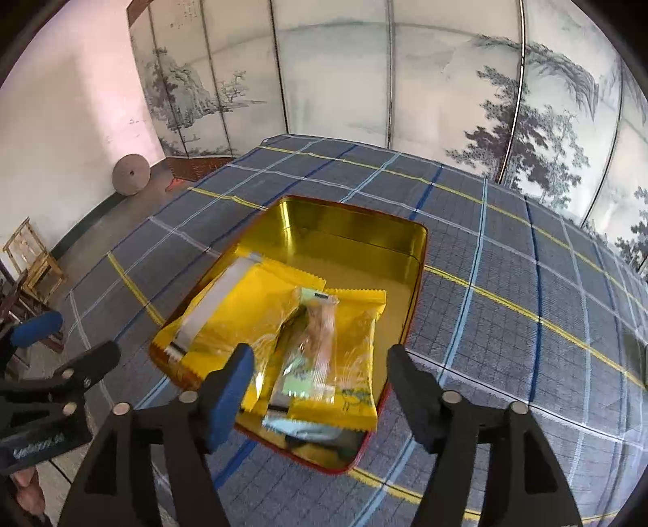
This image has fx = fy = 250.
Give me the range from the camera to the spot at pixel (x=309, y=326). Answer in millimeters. 146 mm.
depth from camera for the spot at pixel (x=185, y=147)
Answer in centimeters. I'd say 149.9 cm.
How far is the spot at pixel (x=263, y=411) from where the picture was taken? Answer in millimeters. Roughly 124 mm.
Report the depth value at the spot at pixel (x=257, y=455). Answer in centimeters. 15.1 cm or so.
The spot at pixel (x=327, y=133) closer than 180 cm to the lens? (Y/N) Y
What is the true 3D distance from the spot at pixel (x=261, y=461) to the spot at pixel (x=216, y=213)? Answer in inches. That's roughly 13.8 in.
